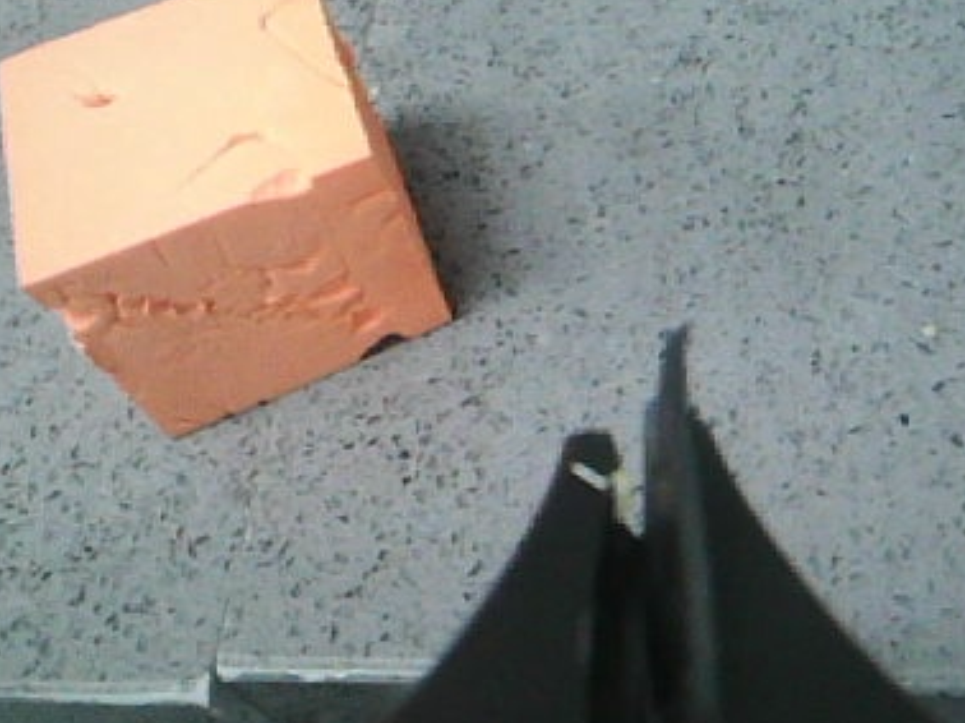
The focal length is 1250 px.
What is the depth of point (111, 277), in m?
0.221
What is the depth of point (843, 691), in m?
0.072
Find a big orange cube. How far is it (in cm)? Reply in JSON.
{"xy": [218, 195], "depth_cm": 22.2}
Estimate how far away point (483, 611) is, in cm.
8.3
